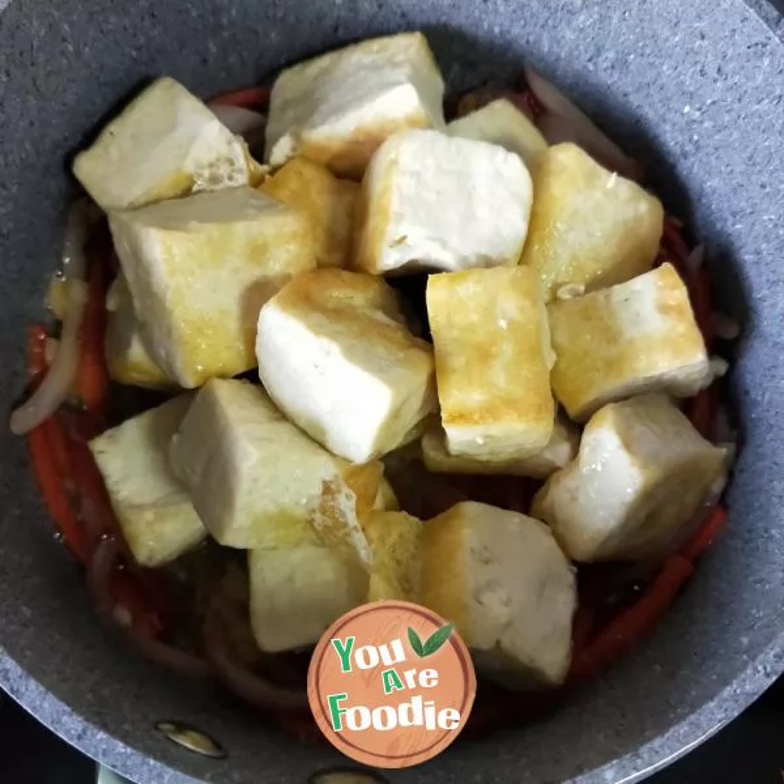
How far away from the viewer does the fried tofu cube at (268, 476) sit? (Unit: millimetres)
345 millimetres.
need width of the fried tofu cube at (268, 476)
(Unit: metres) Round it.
0.03 metres.
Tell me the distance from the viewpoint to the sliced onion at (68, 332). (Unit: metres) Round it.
0.38 metres.
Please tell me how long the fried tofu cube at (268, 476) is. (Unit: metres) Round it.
0.05 metres.
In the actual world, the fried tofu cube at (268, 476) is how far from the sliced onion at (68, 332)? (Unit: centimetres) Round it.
7 centimetres.
